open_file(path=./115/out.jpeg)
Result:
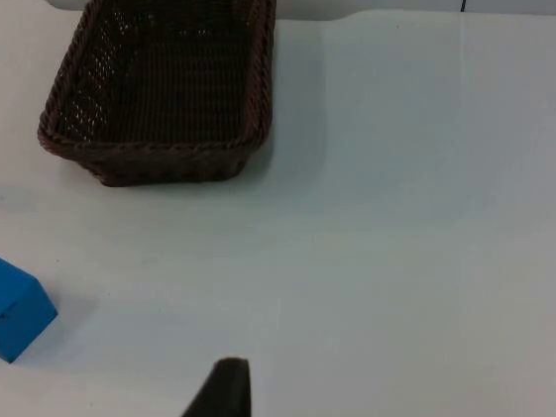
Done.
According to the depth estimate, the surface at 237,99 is 63.7 centimetres from the camera.
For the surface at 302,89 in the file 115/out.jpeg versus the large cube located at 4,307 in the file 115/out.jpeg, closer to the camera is the large cube located at 4,307 in the file 115/out.jpeg.
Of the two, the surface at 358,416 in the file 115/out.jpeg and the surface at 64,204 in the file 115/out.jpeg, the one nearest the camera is the surface at 358,416 in the file 115/out.jpeg.
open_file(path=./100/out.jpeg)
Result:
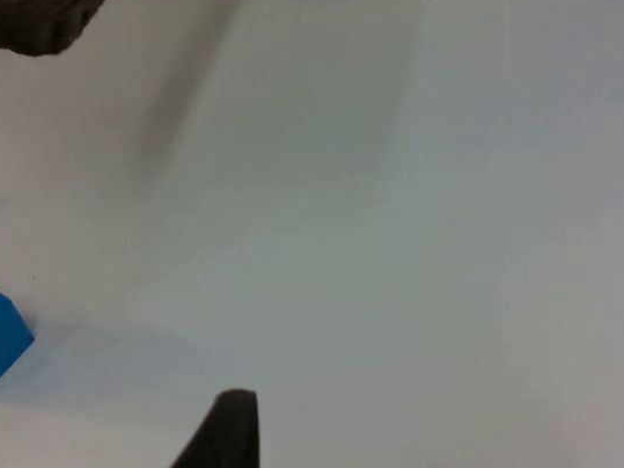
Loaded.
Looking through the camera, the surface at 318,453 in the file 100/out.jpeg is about 40.7 centimetres away.
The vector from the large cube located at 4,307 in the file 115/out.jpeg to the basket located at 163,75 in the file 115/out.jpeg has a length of 34.0 centimetres.
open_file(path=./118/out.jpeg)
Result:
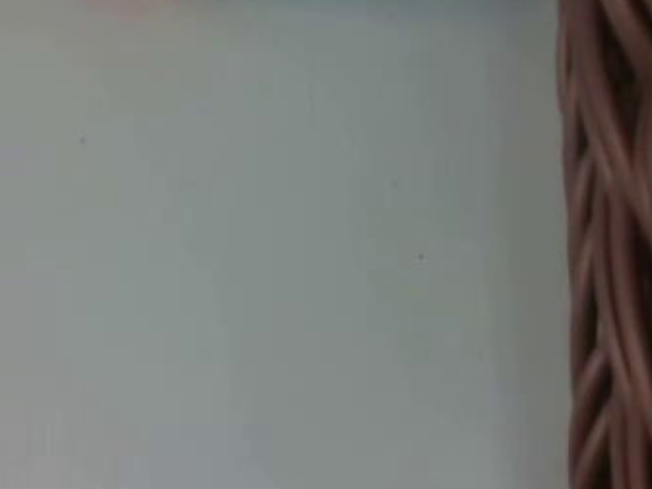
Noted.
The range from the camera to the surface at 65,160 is 30.1 centimetres.
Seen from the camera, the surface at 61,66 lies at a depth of 30.4 centimetres.
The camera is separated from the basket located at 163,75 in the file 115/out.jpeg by 67.2 centimetres.
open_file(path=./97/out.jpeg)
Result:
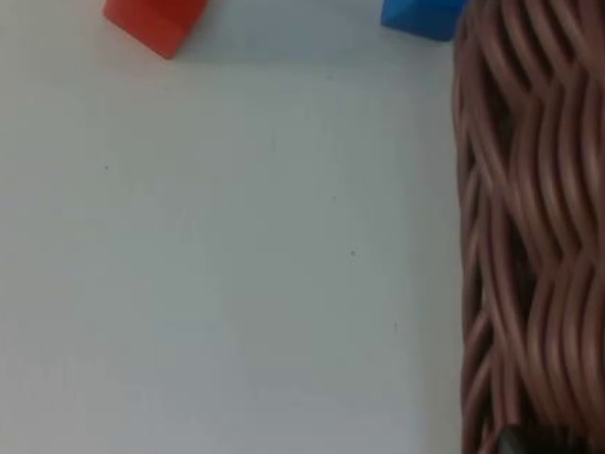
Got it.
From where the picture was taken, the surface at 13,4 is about 30.1 centimetres away.
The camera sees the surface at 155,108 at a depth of 31.4 centimetres.
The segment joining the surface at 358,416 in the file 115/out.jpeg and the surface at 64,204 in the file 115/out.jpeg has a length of 32.1 centimetres.
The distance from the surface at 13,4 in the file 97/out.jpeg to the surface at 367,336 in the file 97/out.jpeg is 17.5 centimetres.
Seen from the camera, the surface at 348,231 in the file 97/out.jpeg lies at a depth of 33.5 centimetres.
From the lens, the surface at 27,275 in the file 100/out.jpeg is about 50.0 centimetres away.
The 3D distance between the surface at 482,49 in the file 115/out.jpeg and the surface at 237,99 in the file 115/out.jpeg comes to 27.8 centimetres.
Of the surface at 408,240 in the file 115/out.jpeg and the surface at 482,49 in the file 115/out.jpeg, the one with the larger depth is the surface at 482,49 in the file 115/out.jpeg.
